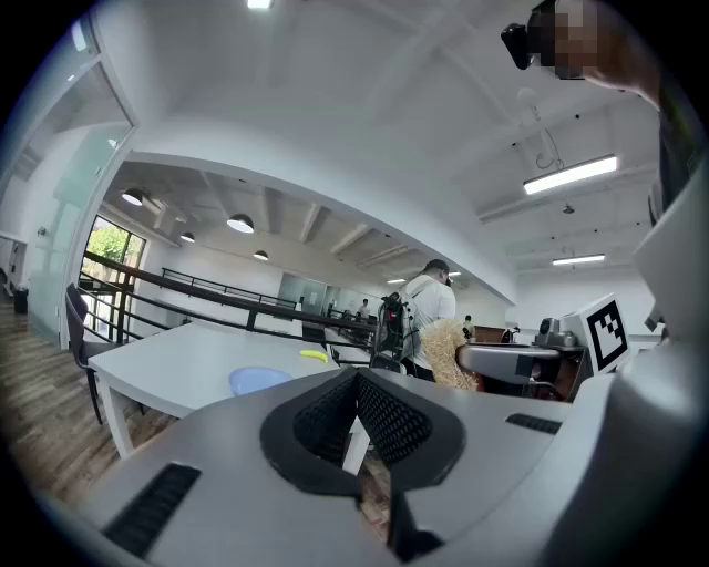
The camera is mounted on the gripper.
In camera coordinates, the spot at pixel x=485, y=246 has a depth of 305.3 cm.
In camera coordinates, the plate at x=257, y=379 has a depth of 55.3 cm.
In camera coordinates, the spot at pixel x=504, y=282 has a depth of 338.2 cm.
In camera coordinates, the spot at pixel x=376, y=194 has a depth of 190.7 cm.
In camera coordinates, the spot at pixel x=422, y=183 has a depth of 232.4 cm.
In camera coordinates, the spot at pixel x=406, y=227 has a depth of 204.3 cm.
